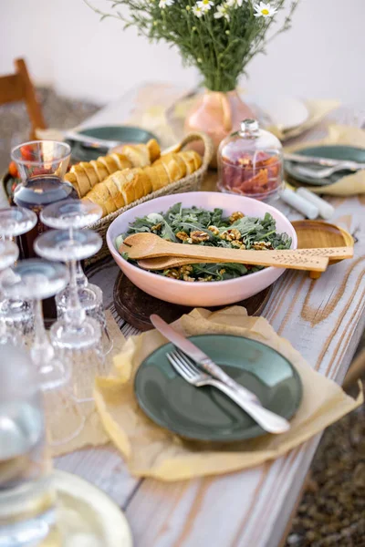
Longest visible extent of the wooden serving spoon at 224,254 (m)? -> About 0.314 metres.
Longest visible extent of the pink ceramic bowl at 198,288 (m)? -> About 0.249 metres.
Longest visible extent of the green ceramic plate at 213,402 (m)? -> About 0.194 metres.
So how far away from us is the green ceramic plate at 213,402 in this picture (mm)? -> About 1136 millimetres.
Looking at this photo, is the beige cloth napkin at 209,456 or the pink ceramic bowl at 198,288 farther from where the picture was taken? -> The pink ceramic bowl.
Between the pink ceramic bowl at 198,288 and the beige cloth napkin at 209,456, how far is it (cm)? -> About 27.1 centimetres.
